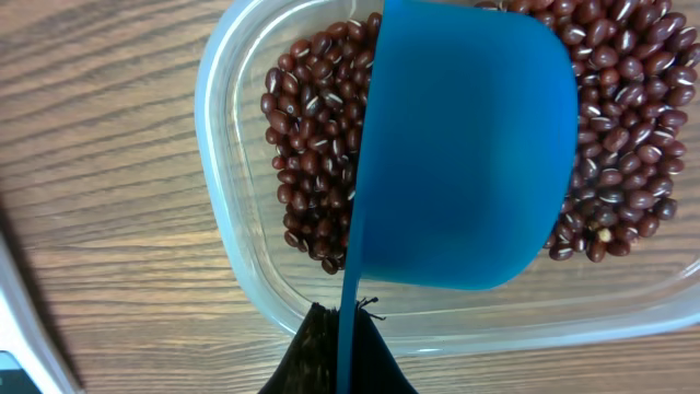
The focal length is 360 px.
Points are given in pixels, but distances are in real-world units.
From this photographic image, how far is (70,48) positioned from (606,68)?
215 mm

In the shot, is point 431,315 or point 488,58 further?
point 431,315

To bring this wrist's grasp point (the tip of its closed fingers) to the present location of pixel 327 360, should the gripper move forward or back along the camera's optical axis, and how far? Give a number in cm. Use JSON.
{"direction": "back", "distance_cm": 3.0}

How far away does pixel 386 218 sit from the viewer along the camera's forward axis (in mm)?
100

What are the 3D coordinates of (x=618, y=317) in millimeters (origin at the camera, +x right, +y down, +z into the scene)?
(148, 67, 191)

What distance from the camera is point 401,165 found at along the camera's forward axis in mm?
98

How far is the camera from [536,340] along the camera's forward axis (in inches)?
7.80

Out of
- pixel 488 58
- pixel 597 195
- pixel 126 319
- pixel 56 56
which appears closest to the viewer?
pixel 488 58

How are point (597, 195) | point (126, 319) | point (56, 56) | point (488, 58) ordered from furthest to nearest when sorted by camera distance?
point (126, 319) → point (56, 56) → point (597, 195) → point (488, 58)

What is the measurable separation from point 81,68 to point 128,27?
3.1 cm

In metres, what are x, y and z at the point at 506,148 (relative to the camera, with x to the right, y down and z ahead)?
(0.043, -0.013, 0.096)

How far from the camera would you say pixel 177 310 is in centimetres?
20.3

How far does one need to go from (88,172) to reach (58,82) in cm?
4.4

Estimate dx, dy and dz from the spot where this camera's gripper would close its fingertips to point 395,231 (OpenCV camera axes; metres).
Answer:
(0.014, -0.025, 0.006)

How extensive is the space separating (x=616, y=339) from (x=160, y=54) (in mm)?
278

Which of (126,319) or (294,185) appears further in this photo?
(126,319)

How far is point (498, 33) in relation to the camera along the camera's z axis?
98 mm

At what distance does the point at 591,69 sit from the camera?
4.41 inches

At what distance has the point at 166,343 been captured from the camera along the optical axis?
0.211 metres

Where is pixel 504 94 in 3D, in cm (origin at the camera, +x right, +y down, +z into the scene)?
(4.3, -2.7, 9.5)

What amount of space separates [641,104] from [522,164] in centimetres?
5.5

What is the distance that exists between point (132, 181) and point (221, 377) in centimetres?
13.0

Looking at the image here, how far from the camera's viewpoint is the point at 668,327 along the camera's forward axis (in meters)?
0.191

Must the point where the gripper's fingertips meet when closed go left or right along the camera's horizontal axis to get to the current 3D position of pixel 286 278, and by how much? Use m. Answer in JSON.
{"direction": "left", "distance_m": 0.033}

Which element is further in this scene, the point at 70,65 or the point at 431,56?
the point at 70,65

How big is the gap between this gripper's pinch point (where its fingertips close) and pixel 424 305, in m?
0.111

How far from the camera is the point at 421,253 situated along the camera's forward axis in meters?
0.102
